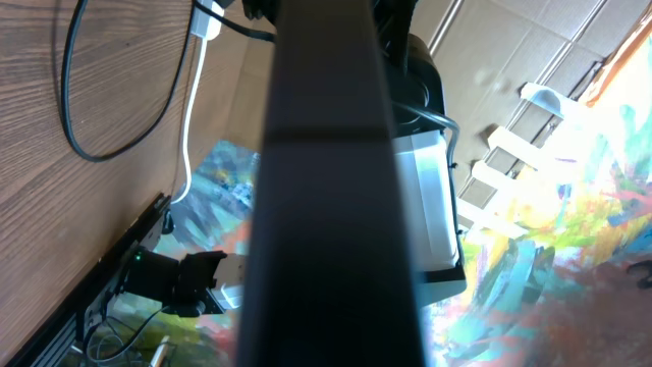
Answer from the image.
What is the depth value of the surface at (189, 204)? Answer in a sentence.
From the lens, the surface at (189, 204) is about 108.0cm away.
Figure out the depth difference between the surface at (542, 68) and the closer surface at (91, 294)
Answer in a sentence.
The extra depth of the surface at (542, 68) over the surface at (91, 294) is 46.2cm.
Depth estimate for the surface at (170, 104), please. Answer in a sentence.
The z-distance from the camera to the surface at (170, 104) is 48.1cm.
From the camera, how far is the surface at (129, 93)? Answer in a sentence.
Along the camera's viewing axis, the surface at (129, 93) is 35.8cm out.
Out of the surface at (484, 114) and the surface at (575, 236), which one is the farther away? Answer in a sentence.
Depth comparison of the surface at (484, 114) and the surface at (575, 236): the farther is the surface at (575, 236).
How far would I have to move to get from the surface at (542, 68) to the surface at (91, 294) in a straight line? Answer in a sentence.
The actual distance between the surface at (542, 68) and the surface at (91, 294) is close to 106.6cm.
